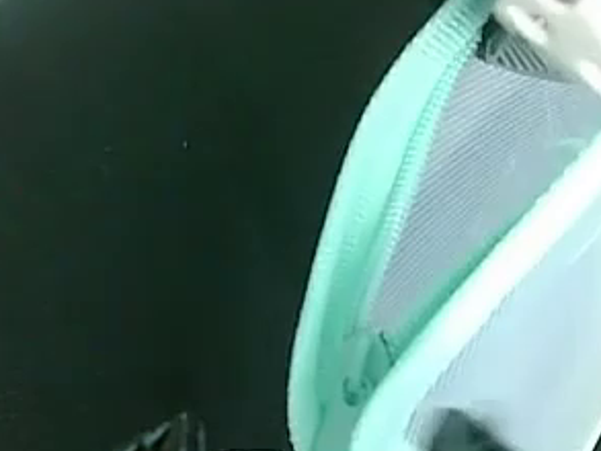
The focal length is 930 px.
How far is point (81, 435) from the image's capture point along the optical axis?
30.2 cm

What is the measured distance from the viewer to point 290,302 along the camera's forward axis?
0.336m

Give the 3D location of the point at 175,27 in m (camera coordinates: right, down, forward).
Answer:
(-0.049, -0.078, 0.371)

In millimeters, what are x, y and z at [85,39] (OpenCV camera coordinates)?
(-83, -71, 359)

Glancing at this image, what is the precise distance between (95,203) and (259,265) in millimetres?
63

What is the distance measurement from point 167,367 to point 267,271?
0.052 metres

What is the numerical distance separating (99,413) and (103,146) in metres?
0.099

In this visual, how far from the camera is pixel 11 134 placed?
33.6cm

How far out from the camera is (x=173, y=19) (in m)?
0.372

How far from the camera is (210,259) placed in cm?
33.6

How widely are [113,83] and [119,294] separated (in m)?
0.084

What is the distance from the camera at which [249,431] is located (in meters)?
0.316

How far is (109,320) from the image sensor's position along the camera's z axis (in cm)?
31.9

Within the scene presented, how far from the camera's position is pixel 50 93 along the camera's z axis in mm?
346

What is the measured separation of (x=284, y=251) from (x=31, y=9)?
135 mm

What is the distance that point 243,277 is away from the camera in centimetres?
33.5

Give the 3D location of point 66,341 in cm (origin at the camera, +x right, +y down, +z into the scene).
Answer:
(-8.0, 4.0, 31.3)
